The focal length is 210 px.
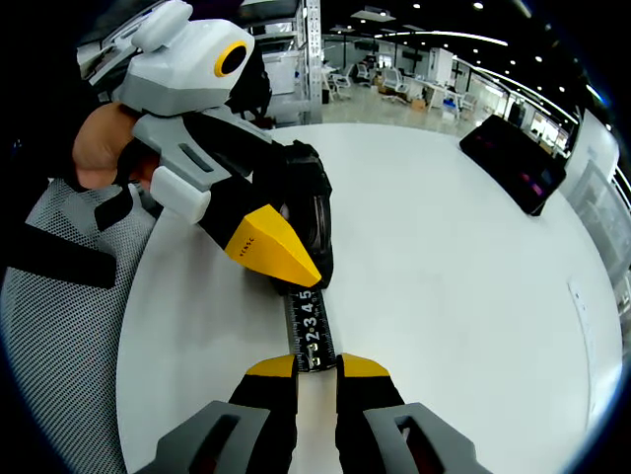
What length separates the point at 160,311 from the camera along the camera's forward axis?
0.478ft

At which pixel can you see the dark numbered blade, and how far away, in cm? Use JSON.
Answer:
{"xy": [311, 331], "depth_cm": 11.8}

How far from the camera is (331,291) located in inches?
6.38

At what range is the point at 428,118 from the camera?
2660mm

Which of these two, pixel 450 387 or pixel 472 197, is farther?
pixel 472 197

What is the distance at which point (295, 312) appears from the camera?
133 millimetres

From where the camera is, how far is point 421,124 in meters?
2.434

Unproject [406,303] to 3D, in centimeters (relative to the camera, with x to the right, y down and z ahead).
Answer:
(7.0, 4.2, 15.1)

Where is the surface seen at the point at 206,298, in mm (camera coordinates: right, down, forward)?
(-95, 41, 156)

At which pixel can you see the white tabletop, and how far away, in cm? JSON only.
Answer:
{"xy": [444, 276], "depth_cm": 16.3}

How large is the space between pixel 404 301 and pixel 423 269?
39 millimetres

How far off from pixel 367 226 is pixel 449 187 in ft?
0.529

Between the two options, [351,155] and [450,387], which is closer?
[450,387]

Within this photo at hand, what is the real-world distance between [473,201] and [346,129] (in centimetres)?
28.3

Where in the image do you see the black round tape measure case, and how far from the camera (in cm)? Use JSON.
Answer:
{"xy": [313, 207], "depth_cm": 13.4}

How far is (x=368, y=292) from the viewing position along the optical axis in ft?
0.524

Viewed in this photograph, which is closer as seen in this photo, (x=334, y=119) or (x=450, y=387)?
(x=450, y=387)

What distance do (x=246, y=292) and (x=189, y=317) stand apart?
0.056 meters

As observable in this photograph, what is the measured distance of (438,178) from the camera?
0.857ft

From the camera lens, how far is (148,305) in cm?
14.8
